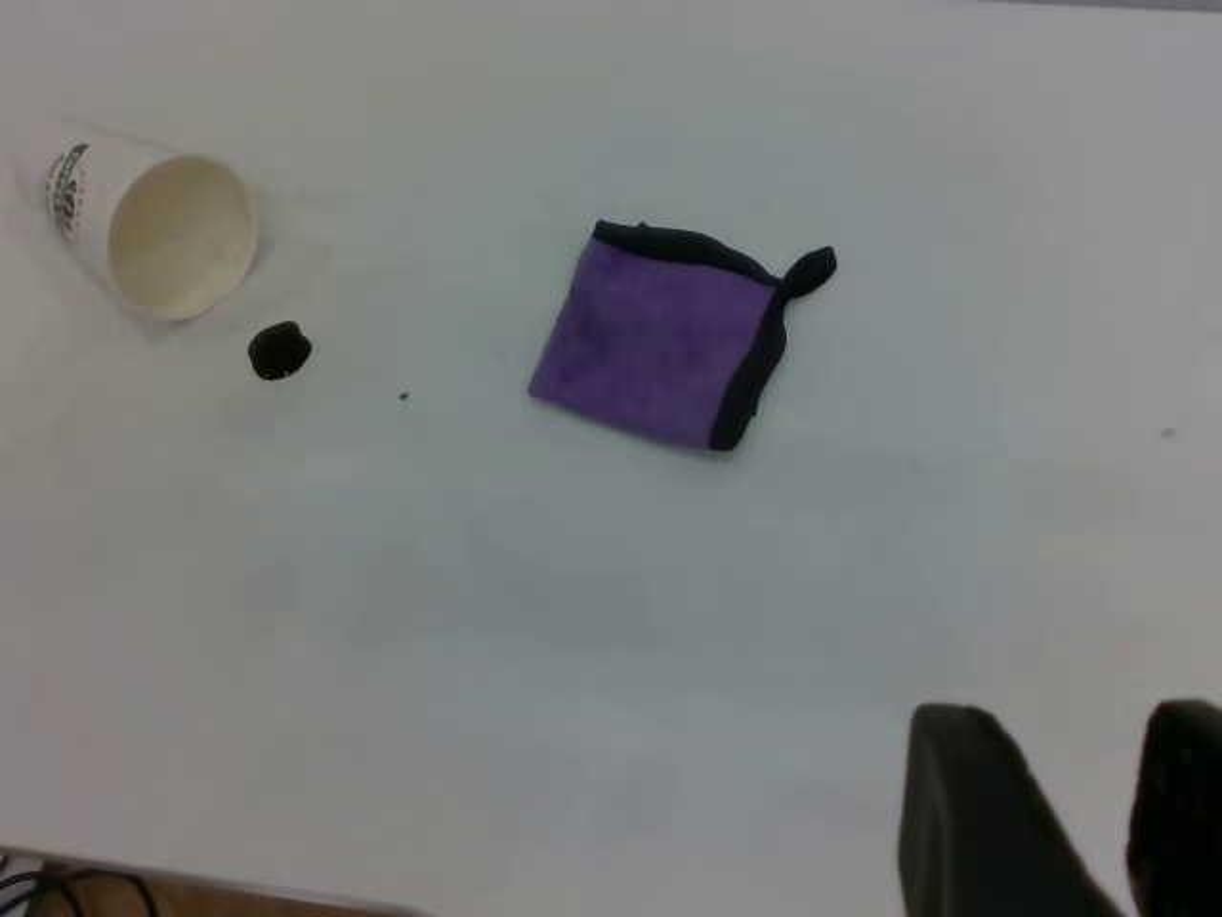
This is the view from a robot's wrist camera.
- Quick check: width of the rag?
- 120 mm
